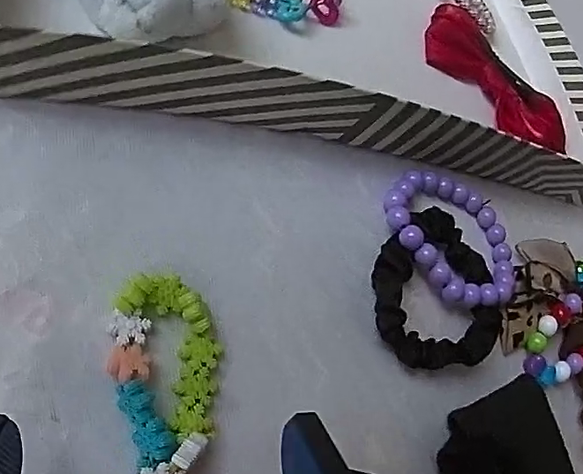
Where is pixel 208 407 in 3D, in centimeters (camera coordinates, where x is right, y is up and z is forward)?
(-2.4, -5.2, 15.9)

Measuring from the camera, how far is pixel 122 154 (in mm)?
178

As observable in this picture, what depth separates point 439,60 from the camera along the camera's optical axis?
27.7 centimetres

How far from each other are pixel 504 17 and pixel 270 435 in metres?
0.337

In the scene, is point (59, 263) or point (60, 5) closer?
point (59, 263)

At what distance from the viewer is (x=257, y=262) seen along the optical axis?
0.185 metres

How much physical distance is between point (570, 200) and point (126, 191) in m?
0.252

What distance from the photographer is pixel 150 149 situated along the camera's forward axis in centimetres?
18.3

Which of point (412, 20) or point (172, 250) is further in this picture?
point (412, 20)

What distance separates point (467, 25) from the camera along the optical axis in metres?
0.287

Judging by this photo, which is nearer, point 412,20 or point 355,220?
point 355,220

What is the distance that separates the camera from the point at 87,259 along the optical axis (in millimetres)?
159

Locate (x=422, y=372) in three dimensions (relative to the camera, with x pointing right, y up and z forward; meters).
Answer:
(0.052, -0.050, 0.201)

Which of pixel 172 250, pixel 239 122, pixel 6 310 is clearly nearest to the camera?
pixel 6 310

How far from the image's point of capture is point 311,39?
0.244 meters

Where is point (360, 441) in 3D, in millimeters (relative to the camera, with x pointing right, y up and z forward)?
(26, -69, 178)

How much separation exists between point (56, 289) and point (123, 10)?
104 millimetres

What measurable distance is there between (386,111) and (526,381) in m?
0.118

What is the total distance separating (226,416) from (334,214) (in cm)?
8.7

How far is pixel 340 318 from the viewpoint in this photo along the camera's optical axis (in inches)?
7.58

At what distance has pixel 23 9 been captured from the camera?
0.182 metres

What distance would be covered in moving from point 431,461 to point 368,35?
7.84 inches

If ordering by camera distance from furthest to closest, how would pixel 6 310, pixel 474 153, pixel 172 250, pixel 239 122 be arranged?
pixel 474 153 → pixel 239 122 → pixel 172 250 → pixel 6 310
